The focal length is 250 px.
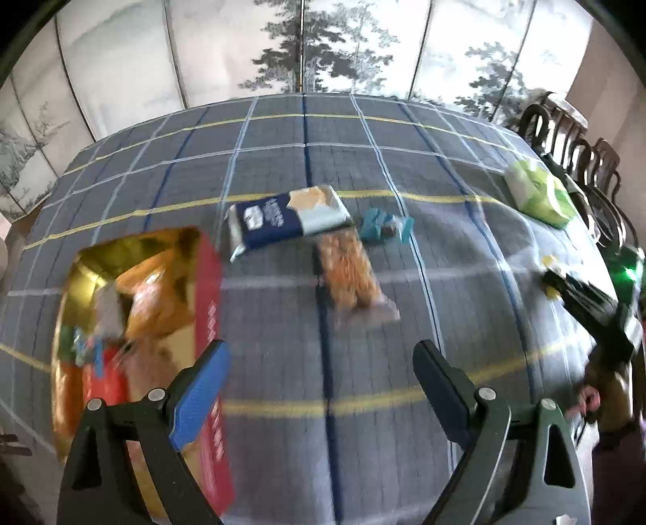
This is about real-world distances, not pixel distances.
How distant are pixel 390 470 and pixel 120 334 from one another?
0.25m

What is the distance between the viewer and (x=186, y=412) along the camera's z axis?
0.07 m

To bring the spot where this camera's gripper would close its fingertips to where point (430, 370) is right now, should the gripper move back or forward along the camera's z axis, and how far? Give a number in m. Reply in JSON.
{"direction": "back", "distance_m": 0.044}

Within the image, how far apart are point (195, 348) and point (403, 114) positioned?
1.735 ft

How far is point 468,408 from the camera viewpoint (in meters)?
0.06

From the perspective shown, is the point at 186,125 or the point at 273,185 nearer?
the point at 273,185

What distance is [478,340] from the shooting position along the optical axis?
20.2 cm

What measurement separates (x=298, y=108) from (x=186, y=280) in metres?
0.38

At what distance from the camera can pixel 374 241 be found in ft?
0.81

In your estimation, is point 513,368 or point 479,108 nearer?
point 513,368

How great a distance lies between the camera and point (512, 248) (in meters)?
0.26

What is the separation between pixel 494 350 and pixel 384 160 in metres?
0.28

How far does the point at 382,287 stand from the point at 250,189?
19.1 centimetres

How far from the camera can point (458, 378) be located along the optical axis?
7.4cm

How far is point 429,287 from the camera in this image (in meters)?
0.23

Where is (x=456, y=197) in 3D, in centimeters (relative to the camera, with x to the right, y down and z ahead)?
(18.4, -10.5, 29.4)

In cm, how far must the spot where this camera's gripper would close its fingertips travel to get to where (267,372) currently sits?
8.0

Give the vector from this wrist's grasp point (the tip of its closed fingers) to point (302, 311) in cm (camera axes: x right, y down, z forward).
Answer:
(-1.7, -0.3, 8.0)

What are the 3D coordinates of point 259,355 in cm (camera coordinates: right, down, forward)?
(-5.1, 6.6, 19.0)

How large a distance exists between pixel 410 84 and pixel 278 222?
1.07 meters

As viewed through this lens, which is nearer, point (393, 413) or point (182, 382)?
point (182, 382)

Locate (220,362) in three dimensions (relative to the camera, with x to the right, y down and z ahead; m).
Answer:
(-0.044, 0.039, 0.097)

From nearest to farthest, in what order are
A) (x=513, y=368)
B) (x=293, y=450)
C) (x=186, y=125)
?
(x=293, y=450) < (x=513, y=368) < (x=186, y=125)

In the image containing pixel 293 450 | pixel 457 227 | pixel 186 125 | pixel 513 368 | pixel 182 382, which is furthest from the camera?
pixel 186 125

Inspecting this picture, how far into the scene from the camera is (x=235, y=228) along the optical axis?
23.3 cm

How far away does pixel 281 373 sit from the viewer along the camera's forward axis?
18.3 centimetres

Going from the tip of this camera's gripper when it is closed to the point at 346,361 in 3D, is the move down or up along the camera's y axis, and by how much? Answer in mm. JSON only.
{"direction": "down", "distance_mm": 35}
